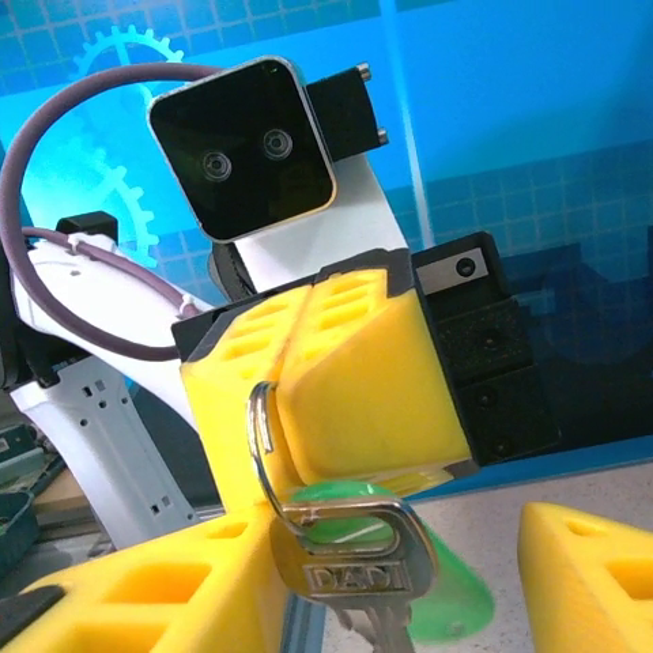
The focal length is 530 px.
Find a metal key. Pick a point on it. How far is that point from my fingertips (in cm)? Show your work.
Where the fingertips would meet: at (404, 529), depth ≈ 9.3 cm
Metal key: at (372, 578), depth ≈ 8.1 cm
Forward = object depth - fingertip depth = 8.1 - 9.3 = -1.2 cm
Right of the fingertips ≈ -0.5 cm
Down from the fingertips ≈ 0.3 cm
Distance = √(forward² + right² + down²) = √((-1.2)² + (-0.5)² + 0.3²) = 1.3 cm
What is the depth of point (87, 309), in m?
0.31
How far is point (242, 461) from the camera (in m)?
0.09
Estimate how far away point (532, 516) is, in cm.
8.7
